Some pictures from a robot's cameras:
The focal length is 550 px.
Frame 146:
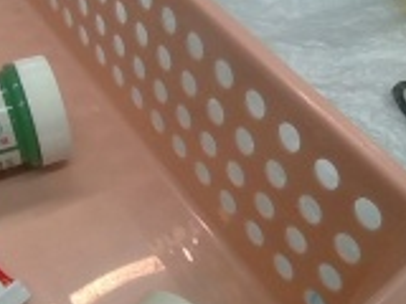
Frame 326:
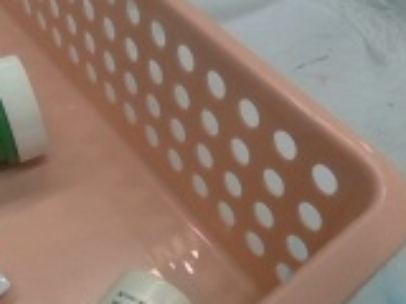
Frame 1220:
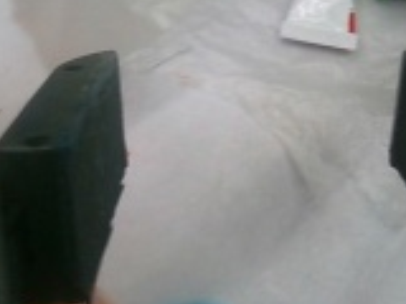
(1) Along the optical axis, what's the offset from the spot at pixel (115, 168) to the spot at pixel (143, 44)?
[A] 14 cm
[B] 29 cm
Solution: [A] 14 cm
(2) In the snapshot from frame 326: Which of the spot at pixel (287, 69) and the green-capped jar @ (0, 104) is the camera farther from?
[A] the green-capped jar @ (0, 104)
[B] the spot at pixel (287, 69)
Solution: [B] the spot at pixel (287, 69)
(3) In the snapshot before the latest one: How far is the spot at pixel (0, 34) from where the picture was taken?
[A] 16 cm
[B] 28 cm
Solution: [B] 28 cm
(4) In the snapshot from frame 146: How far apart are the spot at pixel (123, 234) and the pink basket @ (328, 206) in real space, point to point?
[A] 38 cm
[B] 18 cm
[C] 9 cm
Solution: [C] 9 cm
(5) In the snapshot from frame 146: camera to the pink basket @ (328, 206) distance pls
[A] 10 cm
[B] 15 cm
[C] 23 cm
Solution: [B] 15 cm
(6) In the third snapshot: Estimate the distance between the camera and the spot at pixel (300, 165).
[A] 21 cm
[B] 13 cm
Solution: [A] 21 cm
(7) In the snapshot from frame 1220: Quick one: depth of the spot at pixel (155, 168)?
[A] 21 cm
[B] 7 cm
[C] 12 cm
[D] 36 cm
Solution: [A] 21 cm
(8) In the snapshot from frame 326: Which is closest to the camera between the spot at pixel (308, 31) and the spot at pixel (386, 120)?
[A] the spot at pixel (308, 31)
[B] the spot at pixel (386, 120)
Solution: [B] the spot at pixel (386, 120)
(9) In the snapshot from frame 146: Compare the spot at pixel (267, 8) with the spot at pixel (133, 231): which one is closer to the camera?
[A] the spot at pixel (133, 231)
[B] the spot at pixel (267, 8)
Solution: [A] the spot at pixel (133, 231)
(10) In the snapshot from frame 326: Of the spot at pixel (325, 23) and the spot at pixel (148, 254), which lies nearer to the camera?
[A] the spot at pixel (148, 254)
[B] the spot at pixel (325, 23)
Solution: [A] the spot at pixel (148, 254)
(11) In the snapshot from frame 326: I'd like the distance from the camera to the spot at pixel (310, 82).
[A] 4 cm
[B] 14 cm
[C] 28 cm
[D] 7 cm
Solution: [C] 28 cm
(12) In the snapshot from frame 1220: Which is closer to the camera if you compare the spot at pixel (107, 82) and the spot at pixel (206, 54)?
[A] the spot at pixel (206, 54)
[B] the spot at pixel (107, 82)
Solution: [B] the spot at pixel (107, 82)
